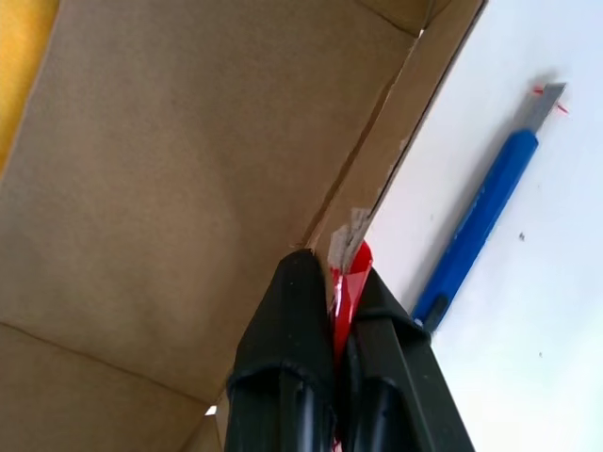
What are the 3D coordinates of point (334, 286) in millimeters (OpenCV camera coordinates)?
(7, 11, 69)

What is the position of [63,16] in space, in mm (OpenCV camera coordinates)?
(-90, -81, 142)

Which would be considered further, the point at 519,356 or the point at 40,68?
the point at 519,356

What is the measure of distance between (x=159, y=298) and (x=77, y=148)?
7.2 centimetres

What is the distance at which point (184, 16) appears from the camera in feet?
0.47

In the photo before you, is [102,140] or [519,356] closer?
[102,140]

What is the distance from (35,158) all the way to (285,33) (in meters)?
0.12

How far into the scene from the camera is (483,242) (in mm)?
185

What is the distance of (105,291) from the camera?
6.50 inches

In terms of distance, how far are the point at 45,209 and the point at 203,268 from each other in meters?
0.07

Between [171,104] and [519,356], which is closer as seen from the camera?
[171,104]

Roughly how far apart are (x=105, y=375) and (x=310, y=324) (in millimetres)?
150

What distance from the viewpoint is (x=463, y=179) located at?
0.625 ft

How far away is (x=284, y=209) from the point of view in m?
0.16

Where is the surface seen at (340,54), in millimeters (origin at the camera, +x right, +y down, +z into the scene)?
(17, -68, 148)

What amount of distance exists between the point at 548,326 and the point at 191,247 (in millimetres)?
211

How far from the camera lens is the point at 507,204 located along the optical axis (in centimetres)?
19.8

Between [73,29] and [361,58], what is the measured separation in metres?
0.11

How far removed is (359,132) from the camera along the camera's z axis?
0.513 feet

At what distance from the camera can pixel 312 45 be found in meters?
0.15

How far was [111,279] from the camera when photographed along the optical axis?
0.16 meters
